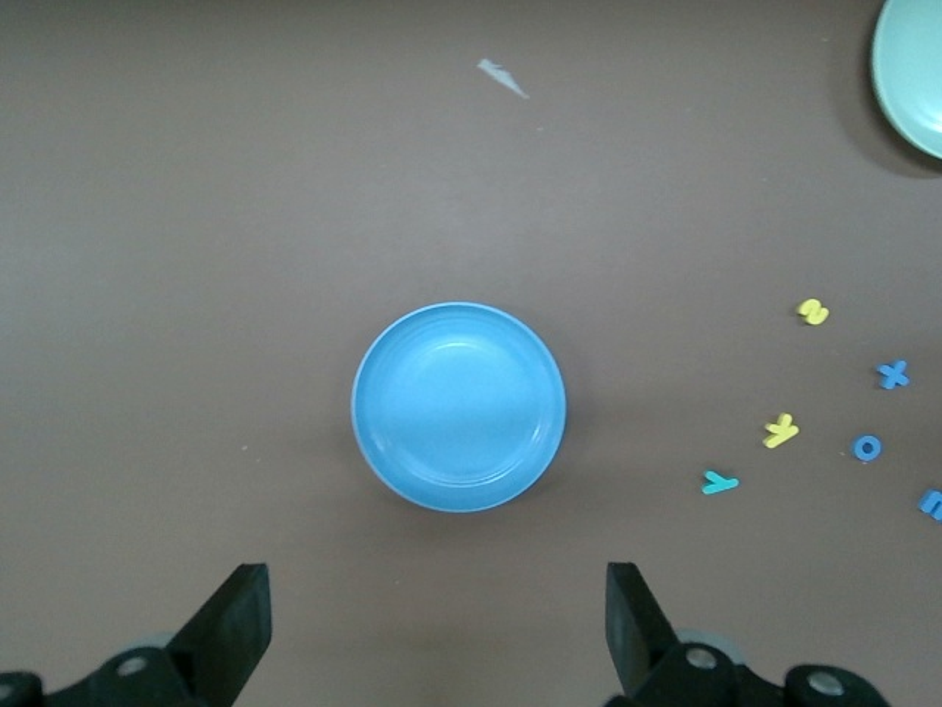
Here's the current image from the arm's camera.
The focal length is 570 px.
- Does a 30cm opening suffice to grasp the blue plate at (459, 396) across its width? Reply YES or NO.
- YES
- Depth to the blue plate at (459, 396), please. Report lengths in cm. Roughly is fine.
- It's about 54cm away.
